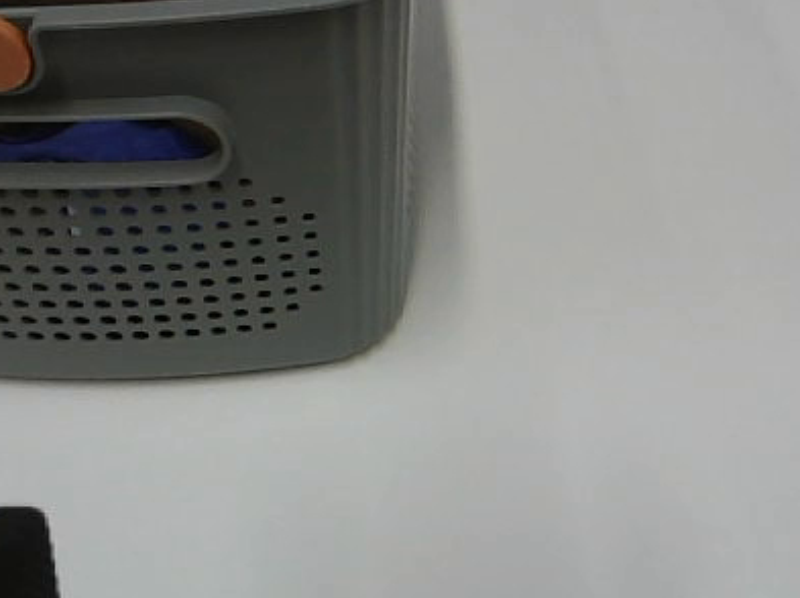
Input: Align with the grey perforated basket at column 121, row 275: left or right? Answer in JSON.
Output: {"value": "left"}
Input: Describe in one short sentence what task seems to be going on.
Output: The gripper seems to be working near a container on a white surface, perhaps to put something in it or take something out.
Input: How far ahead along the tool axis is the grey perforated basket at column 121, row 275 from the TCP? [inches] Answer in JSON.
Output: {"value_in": 10.3}
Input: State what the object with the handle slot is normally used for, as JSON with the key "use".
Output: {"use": "storing and carrying household items"}
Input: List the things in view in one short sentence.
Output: A grey perforated basket with something blue inside, an orange piece at its upper left, a white surface and a black object at the lower left corner are in view.
